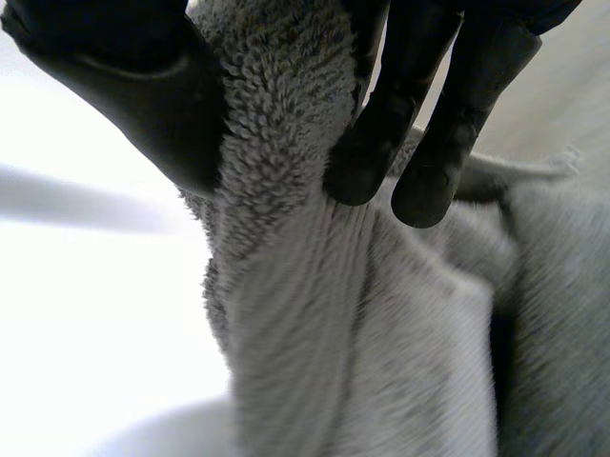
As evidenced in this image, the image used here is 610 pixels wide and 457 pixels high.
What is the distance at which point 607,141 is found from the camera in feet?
1.75

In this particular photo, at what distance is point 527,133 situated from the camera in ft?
1.95

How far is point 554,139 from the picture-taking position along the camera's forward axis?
1.885 ft

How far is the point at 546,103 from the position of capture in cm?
58.7

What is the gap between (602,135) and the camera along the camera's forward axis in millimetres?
539
